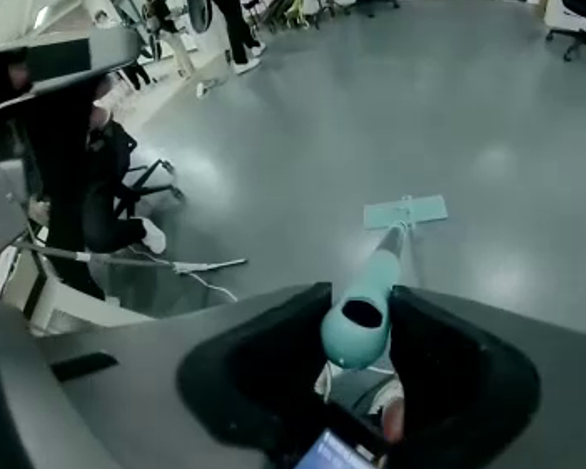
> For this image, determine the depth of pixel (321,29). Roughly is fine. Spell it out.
two hundred twelve centimetres
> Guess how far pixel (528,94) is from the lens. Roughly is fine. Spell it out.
ninety-one centimetres
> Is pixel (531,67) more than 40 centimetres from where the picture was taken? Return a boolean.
true
